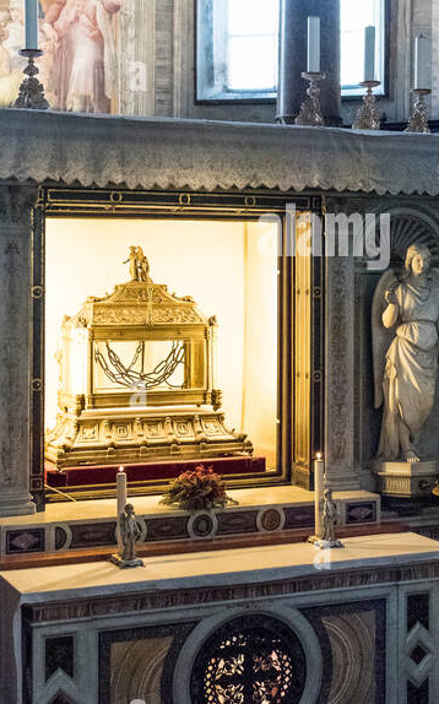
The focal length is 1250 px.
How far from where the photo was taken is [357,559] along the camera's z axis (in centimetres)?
695

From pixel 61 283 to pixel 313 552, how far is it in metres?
2.43

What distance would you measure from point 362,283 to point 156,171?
5.29 ft

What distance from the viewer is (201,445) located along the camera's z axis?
26.4 feet

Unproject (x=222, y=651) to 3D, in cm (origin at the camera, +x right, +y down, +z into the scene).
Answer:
(2, 159, 674)

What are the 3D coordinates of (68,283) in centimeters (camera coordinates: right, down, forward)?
(-97, -44, 815)

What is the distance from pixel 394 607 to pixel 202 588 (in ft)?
3.90

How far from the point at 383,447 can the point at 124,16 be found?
7.30 meters

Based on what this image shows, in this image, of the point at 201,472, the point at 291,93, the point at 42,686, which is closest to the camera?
the point at 42,686

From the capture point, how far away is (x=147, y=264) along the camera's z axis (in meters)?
8.07

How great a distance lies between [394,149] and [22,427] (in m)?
2.87

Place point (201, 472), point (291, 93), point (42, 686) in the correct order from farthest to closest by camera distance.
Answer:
point (291, 93)
point (201, 472)
point (42, 686)

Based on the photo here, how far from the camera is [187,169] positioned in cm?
740

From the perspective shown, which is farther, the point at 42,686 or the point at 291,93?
the point at 291,93

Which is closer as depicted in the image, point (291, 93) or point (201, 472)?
point (201, 472)

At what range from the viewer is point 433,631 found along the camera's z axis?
7.22 metres

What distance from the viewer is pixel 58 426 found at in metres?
7.89

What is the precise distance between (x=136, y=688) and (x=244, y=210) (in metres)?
2.96

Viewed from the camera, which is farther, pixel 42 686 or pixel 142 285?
pixel 142 285

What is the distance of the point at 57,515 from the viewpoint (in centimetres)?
719

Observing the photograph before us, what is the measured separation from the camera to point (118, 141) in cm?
719

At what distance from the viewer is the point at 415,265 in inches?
307

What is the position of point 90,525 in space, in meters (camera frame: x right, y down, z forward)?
(-0.72, 0.97, 7.15)
